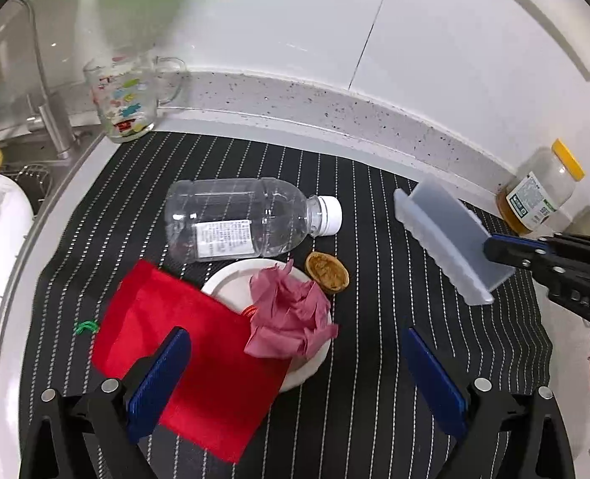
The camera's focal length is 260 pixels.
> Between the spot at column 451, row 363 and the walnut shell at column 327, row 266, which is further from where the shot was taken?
The walnut shell at column 327, row 266 is further.
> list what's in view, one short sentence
A plastic bottle, a red cloth item, a crumpled pink cloth on a white plate, a walnut shell, a clear tray, a glass mug, a jar and robot grippers around a black striped mat.
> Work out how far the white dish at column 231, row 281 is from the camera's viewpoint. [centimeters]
About 17.3 cm.
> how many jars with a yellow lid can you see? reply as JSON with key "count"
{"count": 1}
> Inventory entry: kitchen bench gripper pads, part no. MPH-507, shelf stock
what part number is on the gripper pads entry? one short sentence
The part number is MPH-507.
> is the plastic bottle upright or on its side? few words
lying on its side
